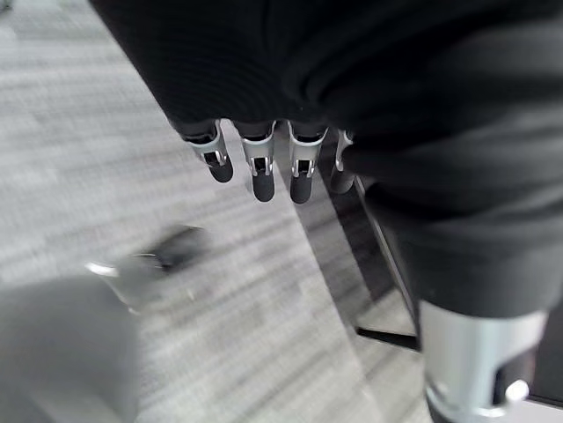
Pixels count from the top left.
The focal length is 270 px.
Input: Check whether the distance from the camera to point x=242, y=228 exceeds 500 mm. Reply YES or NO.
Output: YES
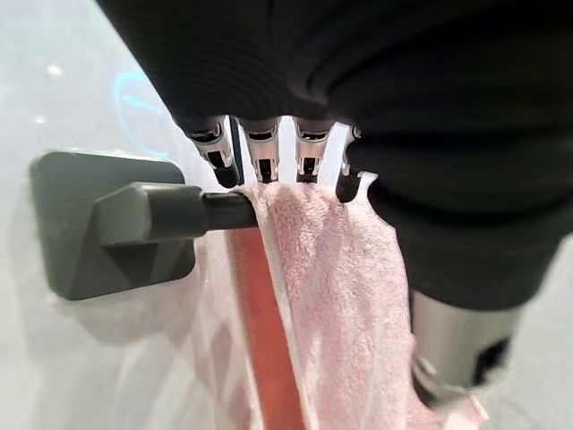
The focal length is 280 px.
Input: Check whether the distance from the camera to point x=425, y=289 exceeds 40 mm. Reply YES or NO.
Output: YES
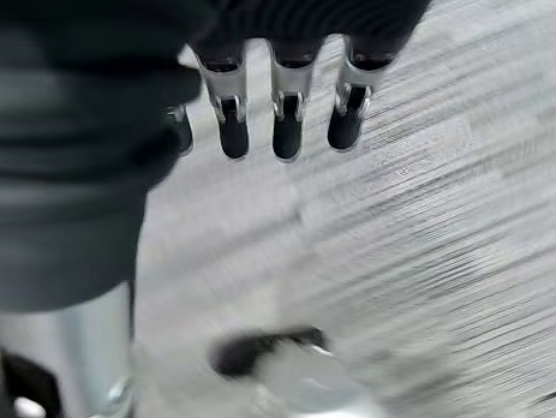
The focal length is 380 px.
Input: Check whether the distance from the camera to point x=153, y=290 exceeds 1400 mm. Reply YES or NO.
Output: NO
